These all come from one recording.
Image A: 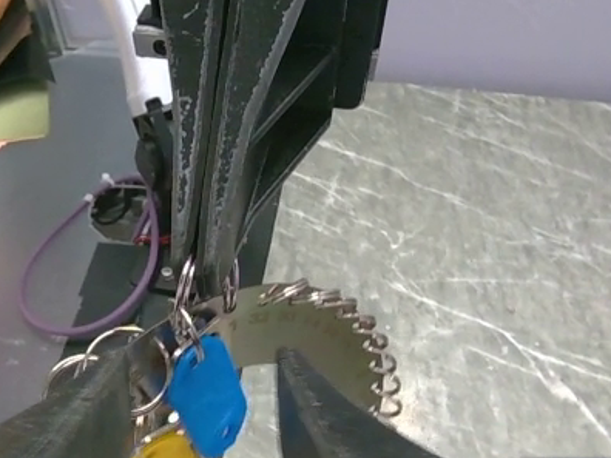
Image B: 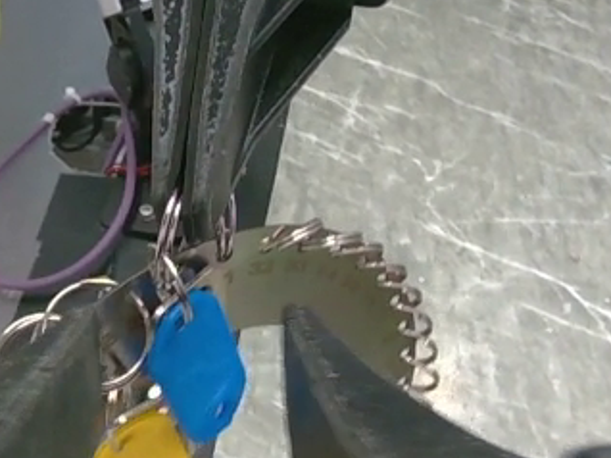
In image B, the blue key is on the left.
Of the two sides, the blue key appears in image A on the left.
